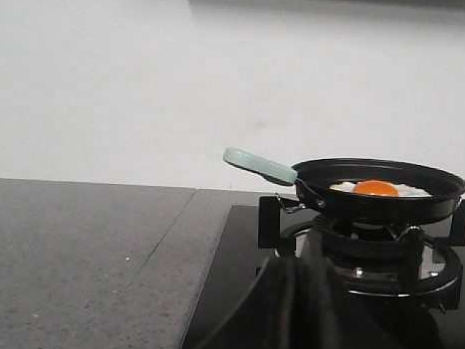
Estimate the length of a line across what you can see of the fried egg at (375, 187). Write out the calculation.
Actual span ≈ 9.4 cm
Endpoints: (331, 184), (426, 191)
Span in the image = √((426 - 331)² + (191 - 184)²) = 95 px
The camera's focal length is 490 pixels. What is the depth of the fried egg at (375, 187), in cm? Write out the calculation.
Depth = focal length × actual span / span in the image = 490 × 9.4 / 95 = 48.5 cm
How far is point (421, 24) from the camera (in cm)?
70.1
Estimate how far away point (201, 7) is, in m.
0.68
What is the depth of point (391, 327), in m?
0.36
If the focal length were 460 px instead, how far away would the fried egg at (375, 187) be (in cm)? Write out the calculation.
Depth = focal length × actual span / span in the image = 460 × 9.4 / 95 = 45.5 cm
